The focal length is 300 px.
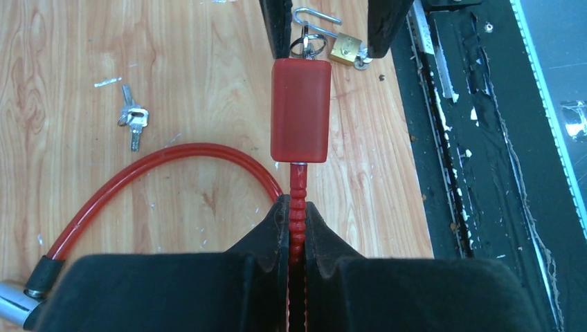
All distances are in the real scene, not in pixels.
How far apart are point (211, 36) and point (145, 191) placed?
0.17 meters

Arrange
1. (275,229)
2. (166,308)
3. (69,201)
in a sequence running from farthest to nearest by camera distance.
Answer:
(69,201) > (275,229) > (166,308)

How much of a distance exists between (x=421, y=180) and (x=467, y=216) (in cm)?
5.5

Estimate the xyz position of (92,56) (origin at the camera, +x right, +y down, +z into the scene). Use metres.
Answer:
(-0.208, -0.114, 0.298)

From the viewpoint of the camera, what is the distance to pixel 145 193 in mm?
275

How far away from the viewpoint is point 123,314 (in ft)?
0.10

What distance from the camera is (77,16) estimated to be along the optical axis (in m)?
0.30

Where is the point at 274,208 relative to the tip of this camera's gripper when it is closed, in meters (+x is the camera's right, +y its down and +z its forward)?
(-0.010, -0.002, -0.021)

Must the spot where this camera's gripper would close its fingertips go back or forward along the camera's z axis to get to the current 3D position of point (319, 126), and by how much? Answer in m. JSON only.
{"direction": "back", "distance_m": 0.060}

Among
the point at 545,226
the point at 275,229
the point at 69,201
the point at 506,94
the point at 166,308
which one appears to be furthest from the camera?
the point at 506,94

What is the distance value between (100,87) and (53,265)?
168 mm

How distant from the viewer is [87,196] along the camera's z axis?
0.27 m

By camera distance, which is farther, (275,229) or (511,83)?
(511,83)

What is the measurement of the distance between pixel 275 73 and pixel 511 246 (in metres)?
0.31

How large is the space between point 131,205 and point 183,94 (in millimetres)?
117

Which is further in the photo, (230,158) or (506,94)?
(506,94)

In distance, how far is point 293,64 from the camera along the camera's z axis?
87 mm

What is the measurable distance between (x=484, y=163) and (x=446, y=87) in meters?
0.09

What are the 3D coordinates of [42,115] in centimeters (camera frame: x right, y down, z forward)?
(-24.5, -5.2, 28.2)

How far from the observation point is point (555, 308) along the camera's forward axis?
0.28 metres

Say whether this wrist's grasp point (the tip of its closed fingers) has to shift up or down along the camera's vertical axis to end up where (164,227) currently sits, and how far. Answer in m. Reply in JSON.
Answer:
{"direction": "down", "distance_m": 0.035}

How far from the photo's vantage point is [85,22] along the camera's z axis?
30.5 cm

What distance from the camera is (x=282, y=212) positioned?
0.396 feet

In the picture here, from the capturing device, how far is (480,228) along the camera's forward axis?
0.29m

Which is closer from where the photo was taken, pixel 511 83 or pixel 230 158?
pixel 230 158

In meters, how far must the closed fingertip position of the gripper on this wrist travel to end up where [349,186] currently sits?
0.15

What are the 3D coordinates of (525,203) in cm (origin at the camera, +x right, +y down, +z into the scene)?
(22.6, 3.4, 29.5)
